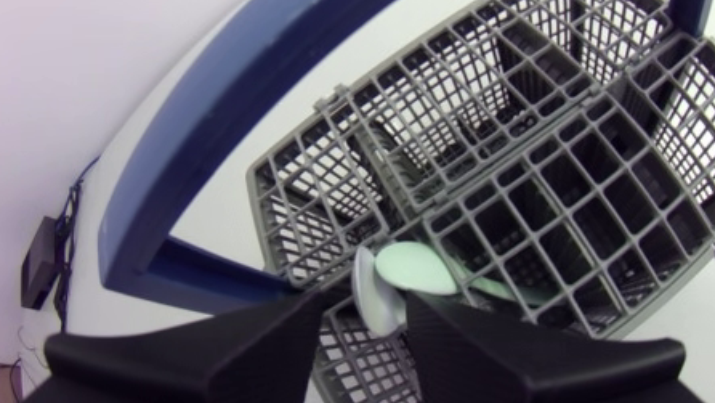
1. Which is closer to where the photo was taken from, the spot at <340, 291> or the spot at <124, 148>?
The spot at <340, 291>.
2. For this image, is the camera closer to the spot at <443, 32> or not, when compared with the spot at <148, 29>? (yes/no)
Yes.
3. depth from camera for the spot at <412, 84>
Approx. 0.150 m.
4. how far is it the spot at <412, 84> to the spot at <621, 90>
Approx. 0.088 m.
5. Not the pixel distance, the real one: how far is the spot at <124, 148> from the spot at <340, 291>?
Approx. 0.571 m.
